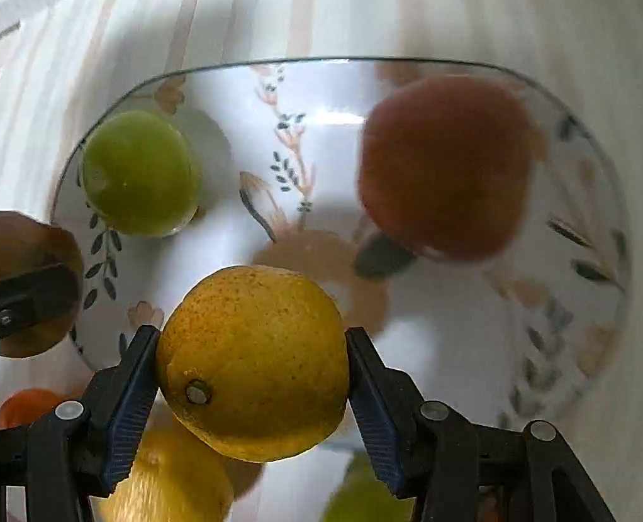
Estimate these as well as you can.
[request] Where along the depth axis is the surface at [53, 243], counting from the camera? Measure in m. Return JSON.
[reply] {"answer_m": 0.126}
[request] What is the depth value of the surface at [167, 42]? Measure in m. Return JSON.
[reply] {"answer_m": 0.204}
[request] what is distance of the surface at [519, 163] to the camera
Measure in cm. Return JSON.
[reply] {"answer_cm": 10.5}
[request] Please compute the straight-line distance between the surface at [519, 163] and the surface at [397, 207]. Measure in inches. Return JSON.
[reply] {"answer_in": 1.7}
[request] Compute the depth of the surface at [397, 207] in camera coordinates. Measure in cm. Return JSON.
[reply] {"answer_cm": 12.1}
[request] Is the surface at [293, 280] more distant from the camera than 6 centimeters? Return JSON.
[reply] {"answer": true}
